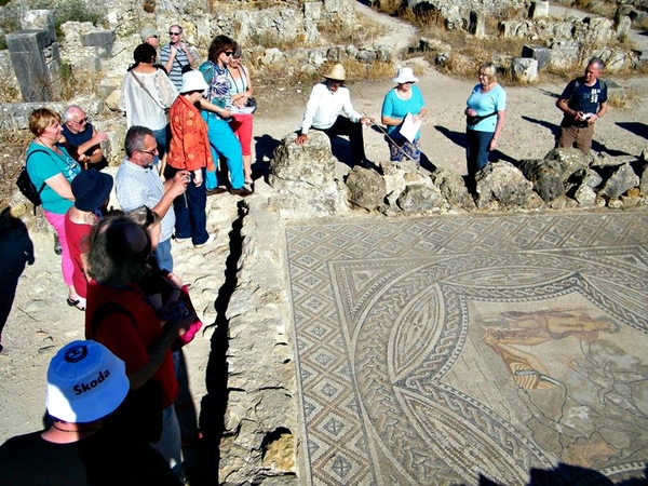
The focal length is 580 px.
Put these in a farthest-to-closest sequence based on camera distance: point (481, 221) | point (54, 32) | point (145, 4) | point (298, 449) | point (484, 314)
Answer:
point (145, 4), point (54, 32), point (481, 221), point (484, 314), point (298, 449)

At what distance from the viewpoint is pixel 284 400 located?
3.35 meters

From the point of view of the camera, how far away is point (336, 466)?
3152 millimetres

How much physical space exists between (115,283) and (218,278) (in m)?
2.53

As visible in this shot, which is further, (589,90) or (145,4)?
(145,4)

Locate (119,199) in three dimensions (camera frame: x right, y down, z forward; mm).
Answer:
(-1356, -290, 3844)

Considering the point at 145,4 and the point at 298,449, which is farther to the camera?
the point at 145,4

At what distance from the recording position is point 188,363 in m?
4.07

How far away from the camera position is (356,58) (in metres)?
11.7

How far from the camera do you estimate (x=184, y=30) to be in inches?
488

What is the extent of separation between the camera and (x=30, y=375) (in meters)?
3.94

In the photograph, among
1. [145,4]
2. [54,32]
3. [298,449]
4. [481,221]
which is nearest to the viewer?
[298,449]

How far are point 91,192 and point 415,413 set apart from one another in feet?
7.63

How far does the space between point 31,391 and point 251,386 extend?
5.02ft

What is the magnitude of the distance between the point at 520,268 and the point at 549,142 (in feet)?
13.8

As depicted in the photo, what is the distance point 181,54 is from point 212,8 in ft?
24.6

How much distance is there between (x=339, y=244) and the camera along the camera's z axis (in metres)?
5.19

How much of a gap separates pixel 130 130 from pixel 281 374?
189cm

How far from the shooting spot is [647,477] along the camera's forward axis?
313cm

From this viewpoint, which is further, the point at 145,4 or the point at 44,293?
the point at 145,4

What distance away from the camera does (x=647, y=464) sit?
319cm

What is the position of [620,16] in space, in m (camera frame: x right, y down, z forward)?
(7.45, -5.68, 14.57)

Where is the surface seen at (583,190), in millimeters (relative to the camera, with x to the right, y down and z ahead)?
(2635, -531, 5887)
